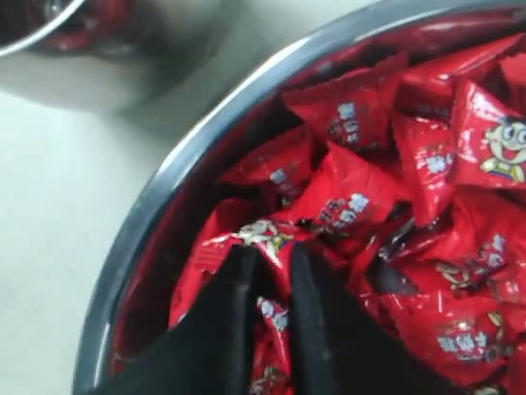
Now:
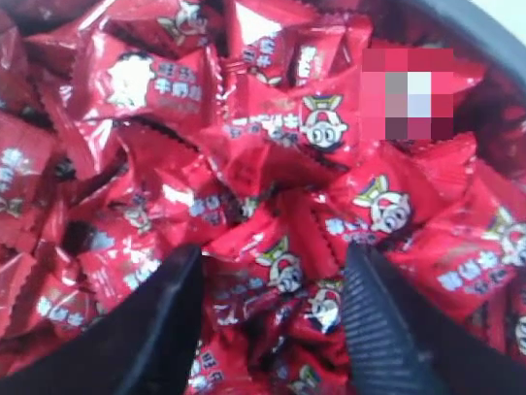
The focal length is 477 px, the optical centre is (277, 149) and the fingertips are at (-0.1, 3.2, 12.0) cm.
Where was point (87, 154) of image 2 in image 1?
[426, 207]
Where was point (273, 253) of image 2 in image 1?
out of view
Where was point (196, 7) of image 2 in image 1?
out of view
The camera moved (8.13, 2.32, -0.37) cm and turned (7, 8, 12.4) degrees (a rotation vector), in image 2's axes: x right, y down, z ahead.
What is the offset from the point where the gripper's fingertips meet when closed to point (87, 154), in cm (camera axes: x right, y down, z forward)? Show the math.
In image 1: (426, 207)
Lens distortion: small
Corrected for the turn = (426, 207) rotated by (-7, -8, -12.4) degrees = (373, 238)
Shift in x = 373 - 87 = 286 px
Pixels from centre = 373 - 277 = 96 px
Depth = (focal length * move right - pixels from centre * move ahead) / shift = (477 * 8.13 - 96 * (-0.37)) / 286 = (3878.01 - (-35.52)) / 286 = 3913.53 / 286 = 13.7 cm
Right of the camera = (x - centre x) * depth / focal length = (87 - 277) * 13.7 / 477 = -5.5 cm
Down from the camera = (y - centre y) * depth / focal length = (154 - 149) * 13.7 / 477 = 0.1 cm
Offset = (right, down, depth) - fingertips = (-5.5, 0.1, 13.7) - (-0.1, 3.2, 12.0) = (-5.4, -3.1, 1.7) cm
Would the fingertips close on that exact spot? no
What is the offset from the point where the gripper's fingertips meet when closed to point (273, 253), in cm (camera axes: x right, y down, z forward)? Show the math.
In image 1: out of view, so can't triangulate
Depth by eye: about 12.4 cm
Right of the camera = (x - centre x) * depth / focal length = (273 - 277) * 12.4 / 477 = -0.1 cm
Down from the camera = (y - centre y) * depth / focal length = (253 - 149) * 12.4 / 477 = 2.7 cm
Offset = (right, down, depth) - fingertips = (-0.1, 2.7, 12.4) - (-0.1, 3.2, 12.0) = (0.0, -0.5, 0.4) cm
Would the fingertips close on that exact spot? maybe
